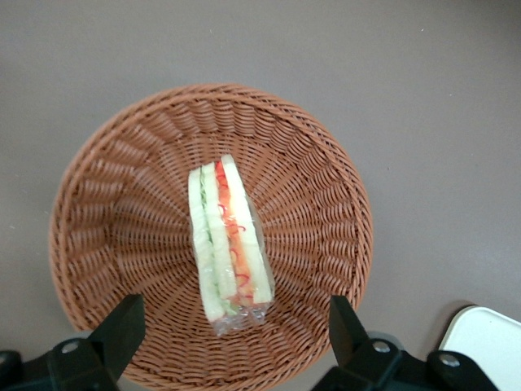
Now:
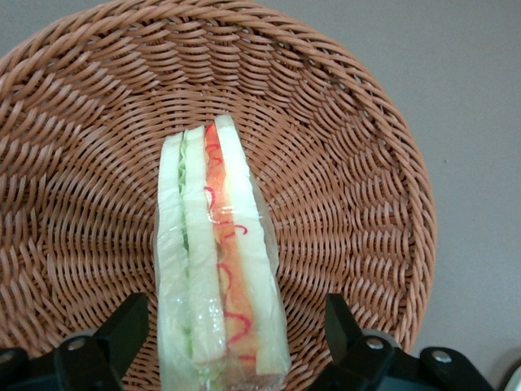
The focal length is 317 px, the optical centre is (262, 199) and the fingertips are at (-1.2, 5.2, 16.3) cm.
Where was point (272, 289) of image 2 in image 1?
[260, 259]
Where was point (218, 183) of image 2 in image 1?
[226, 201]
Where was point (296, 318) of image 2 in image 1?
[286, 287]
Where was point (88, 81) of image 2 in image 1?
[139, 141]
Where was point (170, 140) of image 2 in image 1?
[193, 174]
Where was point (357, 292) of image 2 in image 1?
[327, 265]
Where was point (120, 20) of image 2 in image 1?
[159, 106]
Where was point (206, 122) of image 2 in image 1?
[215, 159]
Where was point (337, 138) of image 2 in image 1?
[304, 162]
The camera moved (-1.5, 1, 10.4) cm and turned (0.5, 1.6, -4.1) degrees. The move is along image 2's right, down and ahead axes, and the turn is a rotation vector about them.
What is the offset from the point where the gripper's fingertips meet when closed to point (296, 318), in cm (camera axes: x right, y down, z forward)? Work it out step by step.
In image 1: (286, 287)
Lens distortion: small
Without the rotation = (286, 287) rotated by (-0.5, -1.6, 4.1) degrees = (271, 291)
Parallax in y = 291 - 318 = -27 px
Pixels from centre = 291 - 199 = 92 px
Depth = (focal length · move down - pixels from centre · move ahead) / parallax = (317 · 1 - 92 · 10.4) / (-27) = (317 - 956.8) / (-27) = -639.8 / (-27) = 23.7 cm
Right of the camera = (x - centre x) · depth / focal length = (296 - 262) · 23.7 / 317 = 2.5 cm
Down from the camera = (y - centre y) · depth / focal length = (318 - 199) · 23.7 / 317 = 8.9 cm
From the fingertips = (right, down, depth) - fingertips = (2.5, 8.9, 23.7) - (-1.2, 5.2, 16.3) = (3.7, 3.7, 7.4) cm
Between the fingers? no
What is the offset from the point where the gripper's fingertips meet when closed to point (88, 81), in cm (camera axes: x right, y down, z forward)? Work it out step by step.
In image 1: (139, 141)
Lens distortion: small
Without the rotation = (139, 141) rotated by (-0.5, -1.6, 4.1) degrees = (133, 134)
Parallax in y = 134 - 81 = 53 px
Pixels from centre = 134 - 199 = -65 px
Depth = (focal length · move down - pixels from centre · move ahead) / parallax = (317 · 1 - (-65) · 10.4) / 53 = (317 - (-676)) / 53 = 993 / 53 = 18.7 cm
Right of the camera = (x - centre x) · depth / focal length = (88 - 262) · 18.7 / 317 = -10.3 cm
Down from the camera = (y - centre y) · depth / focal length = (81 - 199) · 18.7 / 317 = -7.0 cm
From the fingertips = (right, down, depth) - fingertips = (-10.3, -7.0, 18.7) - (-1.2, 5.2, 16.3) = (-9.1, -12.2, 2.4) cm
Between the fingers? no
